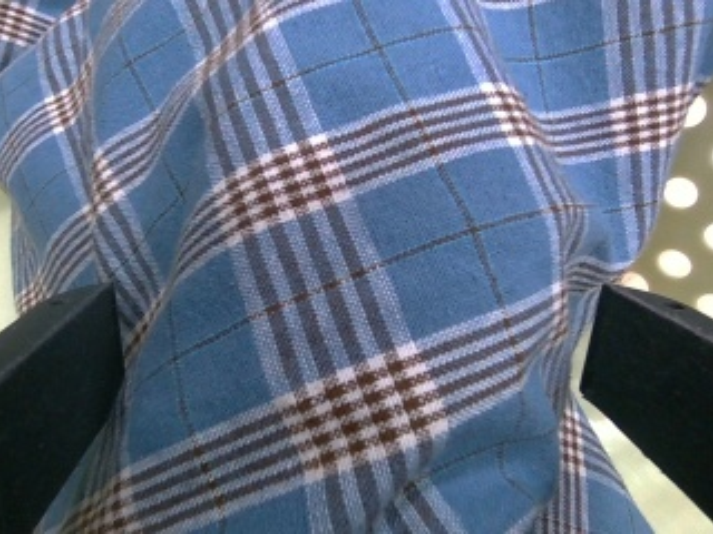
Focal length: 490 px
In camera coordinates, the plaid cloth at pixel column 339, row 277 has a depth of 6.5 centimetres.
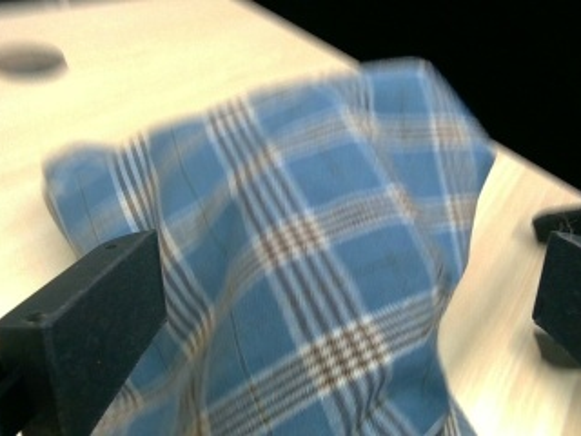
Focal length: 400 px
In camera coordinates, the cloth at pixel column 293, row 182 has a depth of 11.5 centimetres.
